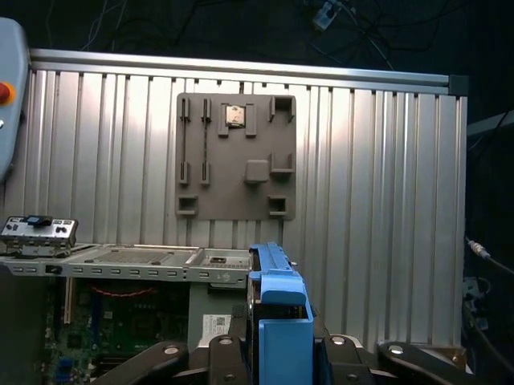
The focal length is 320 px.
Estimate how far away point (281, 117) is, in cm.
55.2
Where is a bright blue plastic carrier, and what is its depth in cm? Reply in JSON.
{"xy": [280, 322], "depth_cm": 11.3}
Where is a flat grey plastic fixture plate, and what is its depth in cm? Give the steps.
Location: (234, 184)
Endpoints: (234, 219), (237, 94)
Apparent size = √((237 - 234)² + (219 - 94)²) = 125 px
Real size ≈ 21.6 cm
Distance from the camera = focal length × real size / apparent size = 320 × 21.6 / 125 = 55.3 cm
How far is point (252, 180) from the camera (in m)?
0.410
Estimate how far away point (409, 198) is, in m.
0.567
